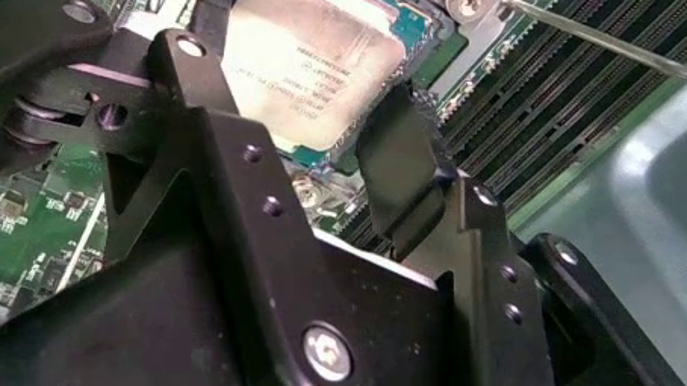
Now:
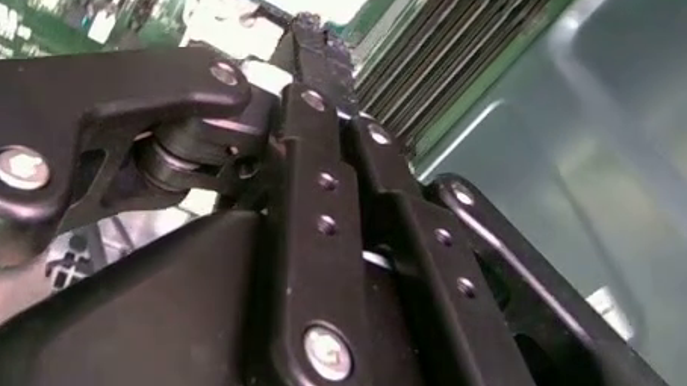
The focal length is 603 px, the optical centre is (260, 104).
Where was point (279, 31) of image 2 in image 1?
hidden
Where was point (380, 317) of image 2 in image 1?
on the gripper
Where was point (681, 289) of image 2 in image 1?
out of view
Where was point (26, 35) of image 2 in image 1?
out of view
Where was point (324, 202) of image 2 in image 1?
on the gripper
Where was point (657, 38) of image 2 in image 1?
out of view
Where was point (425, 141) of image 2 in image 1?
hidden
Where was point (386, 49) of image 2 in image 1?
hidden
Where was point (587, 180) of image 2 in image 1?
out of view
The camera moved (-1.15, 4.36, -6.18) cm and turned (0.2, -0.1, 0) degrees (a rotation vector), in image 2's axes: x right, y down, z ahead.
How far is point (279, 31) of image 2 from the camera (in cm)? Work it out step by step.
Match in image 1: hidden, so can't triangulate
Depth by eye ≈ 23.0 cm
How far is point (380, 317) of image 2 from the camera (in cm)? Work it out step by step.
Match in image 1: it moves with the camera, so can't triangulate
Depth by eye ≈ 8.2 cm
